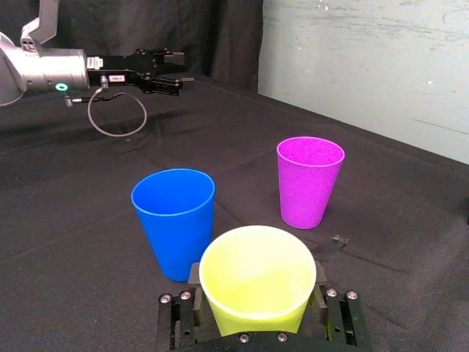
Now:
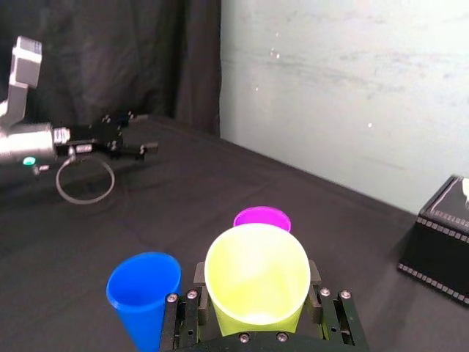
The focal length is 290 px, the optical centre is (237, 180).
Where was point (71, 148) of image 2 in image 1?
[104, 77]
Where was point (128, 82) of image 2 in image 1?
[165, 35]
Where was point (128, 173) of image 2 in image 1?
[162, 119]
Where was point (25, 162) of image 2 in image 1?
[57, 87]
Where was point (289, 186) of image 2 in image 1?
[334, 138]
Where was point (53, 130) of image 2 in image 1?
[86, 57]
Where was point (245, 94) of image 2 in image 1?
[287, 55]
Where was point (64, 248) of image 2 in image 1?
[93, 179]
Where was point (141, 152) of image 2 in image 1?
[176, 85]
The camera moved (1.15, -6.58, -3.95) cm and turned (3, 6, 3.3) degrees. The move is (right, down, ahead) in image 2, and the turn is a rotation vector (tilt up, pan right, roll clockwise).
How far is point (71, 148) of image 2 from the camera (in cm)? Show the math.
Same point in image 1: (104, 77)
Lens distortion: small
Corrected for the turn = (104, 77) rotated by (-3, -6, -3.3) degrees = (62, 97)
Disparity in y = 97 − 148 = -51 px
Pixels from centre = 97 − 180 = -83 px
Depth = (focal length × move down − pixels from centre × move ahead) / disparity = (290 × (-6.58) − (-83) × (-3.95)) / (-51) = (-1908.2 − 327.85) / (-51) = -2236.05 / (-51) = 43.8 cm
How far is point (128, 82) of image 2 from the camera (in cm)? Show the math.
Same point in image 1: (165, 35)
Lens distortion: small
Corrected for the turn = (165, 35) rotated by (-3, -6, -3.3) degrees = (126, 54)
Disparity in y = 54 − 82 = -28 px
Pixels from centre = 54 − 180 = -126 px
Depth = (focal length × move down − pixels from centre × move ahead) / disparity = (290 × (-6.58) − (-126) × (-3.95)) / (-28) = (-1908.2 − 497.7) / (-28) = -2405.9 / (-28) = 85.9 cm
